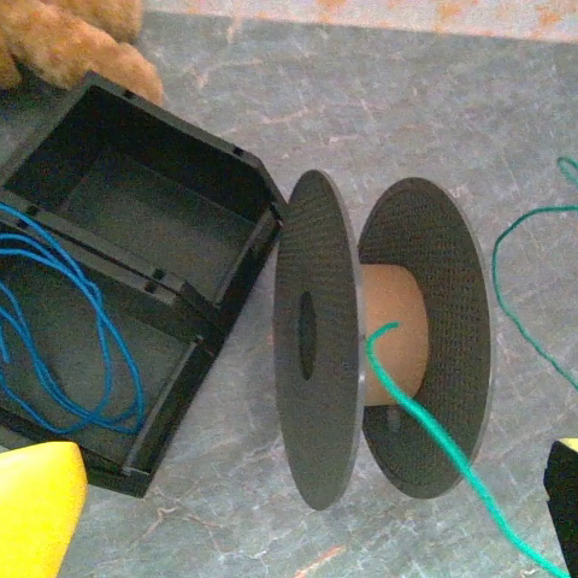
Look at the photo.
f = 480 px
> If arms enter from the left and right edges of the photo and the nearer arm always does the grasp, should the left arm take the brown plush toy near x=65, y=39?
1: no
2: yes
2
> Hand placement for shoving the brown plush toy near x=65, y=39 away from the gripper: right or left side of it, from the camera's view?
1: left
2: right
2
